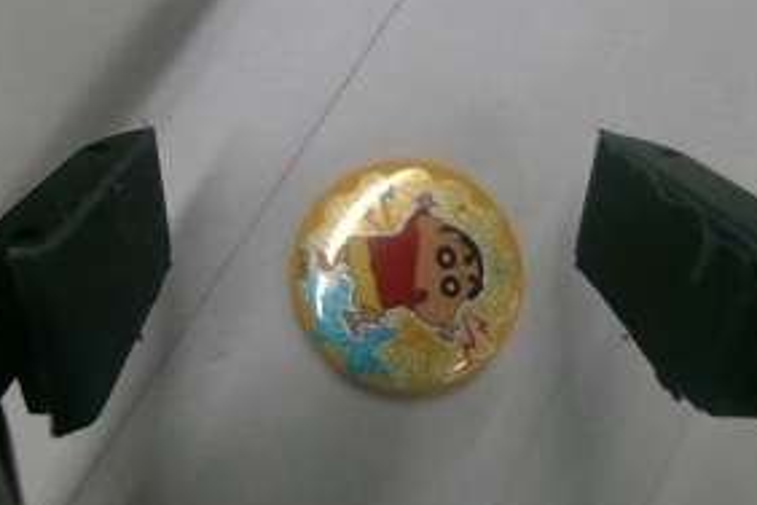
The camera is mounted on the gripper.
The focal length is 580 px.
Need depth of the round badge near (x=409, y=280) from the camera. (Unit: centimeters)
The depth is 10.9 cm.
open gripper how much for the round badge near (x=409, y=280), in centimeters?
It's about 4.3 cm across.
